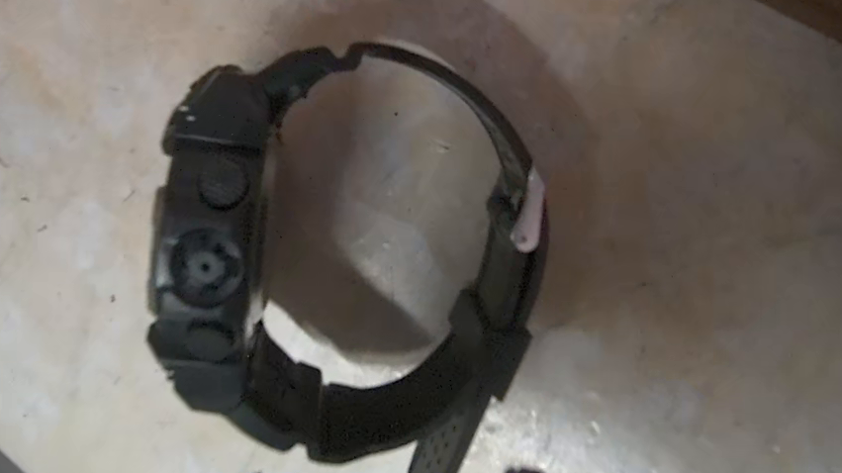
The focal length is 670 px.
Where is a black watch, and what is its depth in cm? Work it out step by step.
Pixel: (236, 375)
Edges: (171, 161), (527, 345)
Size in the image = sqrt((527 - 171)^2 + (345 - 161)^2) = 401 px
Real size ≈ 7.0 cm
Depth = focal length * real size / size in the image = 670 * 7.0 / 401 = 11.7 cm
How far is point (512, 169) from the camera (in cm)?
12.7
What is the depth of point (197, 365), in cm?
11.0
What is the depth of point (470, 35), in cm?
14.2
